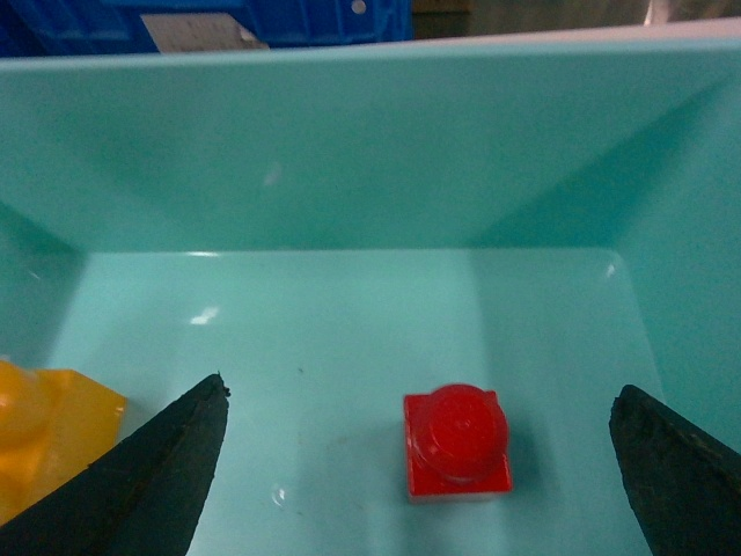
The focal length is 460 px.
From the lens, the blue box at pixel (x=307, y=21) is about 346mm away.
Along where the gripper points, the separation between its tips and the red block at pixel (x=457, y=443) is 9mm.
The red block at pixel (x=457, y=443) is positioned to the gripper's right.
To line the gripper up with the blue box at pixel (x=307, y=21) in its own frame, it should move 67mm to the left and 71mm up.
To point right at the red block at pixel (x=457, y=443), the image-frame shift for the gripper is down.
